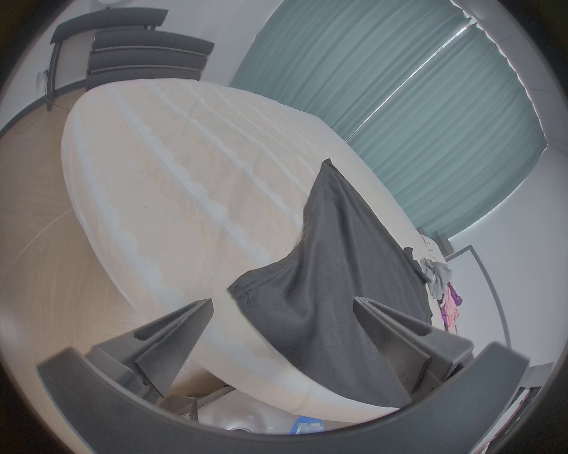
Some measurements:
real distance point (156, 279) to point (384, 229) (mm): 481
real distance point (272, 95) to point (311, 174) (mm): 1876
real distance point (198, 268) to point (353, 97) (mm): 1812
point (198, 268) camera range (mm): 103
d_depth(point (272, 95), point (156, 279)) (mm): 1390
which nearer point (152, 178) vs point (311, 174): point (152, 178)
